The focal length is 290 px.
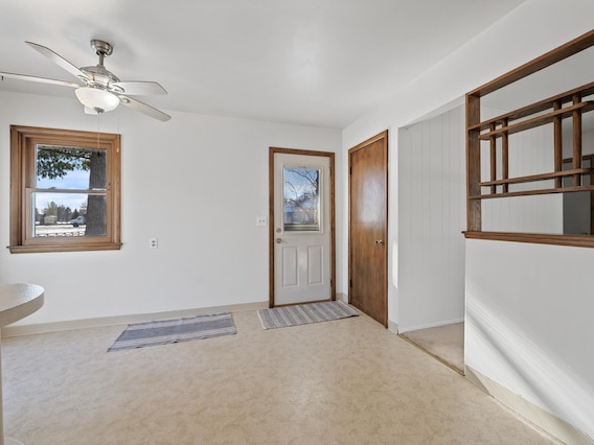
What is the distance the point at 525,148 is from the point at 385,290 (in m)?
2.27

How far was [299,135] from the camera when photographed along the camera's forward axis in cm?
399

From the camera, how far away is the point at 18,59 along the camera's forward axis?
7.93ft

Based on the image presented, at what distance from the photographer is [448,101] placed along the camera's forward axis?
2.27 metres

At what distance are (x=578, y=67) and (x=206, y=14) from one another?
2.84 meters

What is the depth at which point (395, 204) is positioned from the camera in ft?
9.70

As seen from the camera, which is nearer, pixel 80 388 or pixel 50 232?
pixel 80 388

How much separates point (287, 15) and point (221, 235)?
8.31 ft

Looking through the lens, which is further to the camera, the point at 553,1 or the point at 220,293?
the point at 220,293

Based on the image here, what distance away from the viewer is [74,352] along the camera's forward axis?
8.75 ft

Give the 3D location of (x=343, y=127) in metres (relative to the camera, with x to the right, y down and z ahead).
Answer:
(0.68, -1.37, 4.11)

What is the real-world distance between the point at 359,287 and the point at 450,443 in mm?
2265

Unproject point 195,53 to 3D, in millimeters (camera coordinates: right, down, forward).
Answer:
(-805, -1342, 2307)

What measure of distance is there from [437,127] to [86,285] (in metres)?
4.22

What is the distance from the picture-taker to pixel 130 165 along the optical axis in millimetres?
3379

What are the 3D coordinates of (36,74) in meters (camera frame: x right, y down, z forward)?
(-2.34, -1.33, 2.67)

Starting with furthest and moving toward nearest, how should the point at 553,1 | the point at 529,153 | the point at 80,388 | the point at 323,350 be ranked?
the point at 529,153 > the point at 323,350 > the point at 80,388 > the point at 553,1

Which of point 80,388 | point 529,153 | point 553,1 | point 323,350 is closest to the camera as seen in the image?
point 553,1

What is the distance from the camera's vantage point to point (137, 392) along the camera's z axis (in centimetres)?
206

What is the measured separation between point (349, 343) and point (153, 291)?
7.71 feet

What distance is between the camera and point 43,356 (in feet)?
8.50

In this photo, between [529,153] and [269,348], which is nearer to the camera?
[269,348]

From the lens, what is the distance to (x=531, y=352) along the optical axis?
5.46 feet
